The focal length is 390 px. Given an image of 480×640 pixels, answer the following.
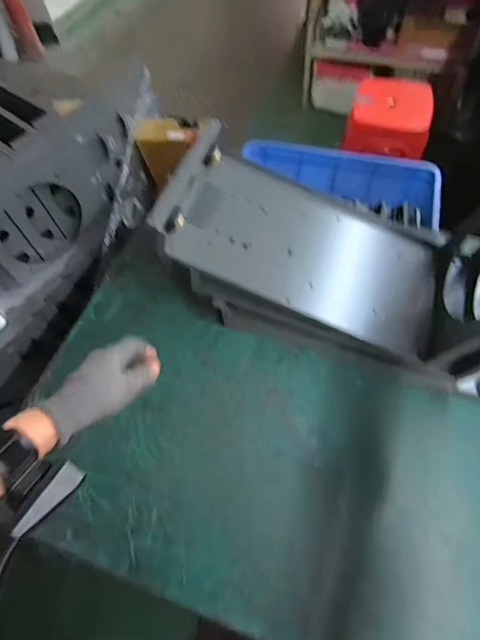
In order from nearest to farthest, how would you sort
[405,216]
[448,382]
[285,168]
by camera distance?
[448,382], [405,216], [285,168]

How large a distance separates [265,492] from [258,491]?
0.010 metres

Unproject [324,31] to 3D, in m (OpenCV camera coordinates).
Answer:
(0.459, -1.561, 2.092)

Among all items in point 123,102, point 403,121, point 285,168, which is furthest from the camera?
point 403,121

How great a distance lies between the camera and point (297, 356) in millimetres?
693

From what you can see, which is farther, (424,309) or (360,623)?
(424,309)

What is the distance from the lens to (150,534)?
1.845ft

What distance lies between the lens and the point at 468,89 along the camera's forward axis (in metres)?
1.993

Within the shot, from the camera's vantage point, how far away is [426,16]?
76.26 inches

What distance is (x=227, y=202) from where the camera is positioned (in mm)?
683

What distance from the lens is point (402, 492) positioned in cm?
58.0

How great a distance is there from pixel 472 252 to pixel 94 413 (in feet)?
2.365

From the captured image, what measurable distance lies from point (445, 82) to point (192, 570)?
8.226ft

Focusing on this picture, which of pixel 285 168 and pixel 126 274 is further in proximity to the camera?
pixel 285 168

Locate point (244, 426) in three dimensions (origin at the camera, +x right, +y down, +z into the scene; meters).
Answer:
(0.008, 0.175, 0.634)

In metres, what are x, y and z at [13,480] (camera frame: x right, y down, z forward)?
(-0.195, 0.139, 0.333)

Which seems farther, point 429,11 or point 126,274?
point 429,11

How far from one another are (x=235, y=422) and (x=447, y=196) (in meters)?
2.244

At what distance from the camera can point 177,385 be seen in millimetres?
668

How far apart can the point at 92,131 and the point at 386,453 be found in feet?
2.964

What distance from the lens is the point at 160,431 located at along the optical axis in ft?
2.087

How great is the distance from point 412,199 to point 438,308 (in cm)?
69.2

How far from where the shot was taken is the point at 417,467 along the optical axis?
1.961ft
